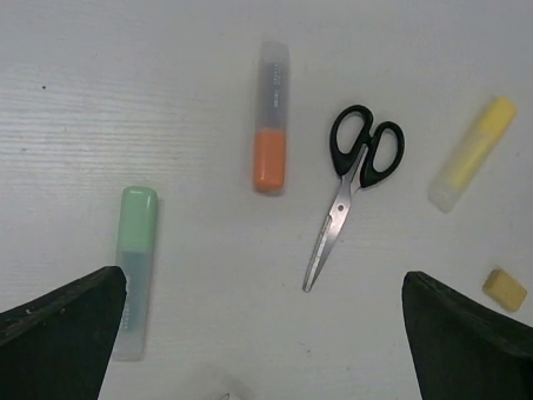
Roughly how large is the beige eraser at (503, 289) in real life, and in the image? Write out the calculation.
Physical size ≈ 3.7 cm
Opposite edges: (488, 276), (522, 304)
Size in the image = √((522 − 488)² + (304 − 276)²) = 44 px
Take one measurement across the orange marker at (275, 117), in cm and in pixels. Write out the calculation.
Physical size ≈ 2.4 cm
Opposite edges: (256, 117), (287, 118)
Size in the image = √((287 − 256)² + (118 − 117)²) = 31 px
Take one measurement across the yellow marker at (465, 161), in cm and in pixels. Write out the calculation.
Physical size ≈ 11.7 cm
Opposite edges: (436, 205), (508, 100)
Size in the image = √((508 − 436)² + (205 − 100)²) = 127 px
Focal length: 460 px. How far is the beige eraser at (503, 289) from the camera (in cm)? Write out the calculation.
Depth = focal length × physical size / size in the image = 460 × 3.7 / 44 = 38.7 cm
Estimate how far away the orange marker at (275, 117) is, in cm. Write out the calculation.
Depth = focal length × physical size / size in the image = 460 × 2.4 / 31 = 35.6 cm
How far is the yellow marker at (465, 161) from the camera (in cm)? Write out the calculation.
Depth = focal length × physical size / size in the image = 460 × 11.7 / 127 = 42.4 cm
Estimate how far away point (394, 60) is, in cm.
39.9
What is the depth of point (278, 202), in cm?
35.8
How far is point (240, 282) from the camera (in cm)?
34.3
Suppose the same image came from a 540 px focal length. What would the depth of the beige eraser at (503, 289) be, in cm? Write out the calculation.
Depth = focal length × physical size / size in the image = 540 × 3.7 / 44 = 45.4 cm
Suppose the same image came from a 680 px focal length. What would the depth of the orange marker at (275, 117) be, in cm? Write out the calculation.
Depth = focal length × physical size / size in the image = 680 × 2.4 / 31 = 52.6 cm
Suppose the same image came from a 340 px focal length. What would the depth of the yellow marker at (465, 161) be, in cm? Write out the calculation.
Depth = focal length × physical size / size in the image = 340 × 11.7 / 127 = 31.3 cm
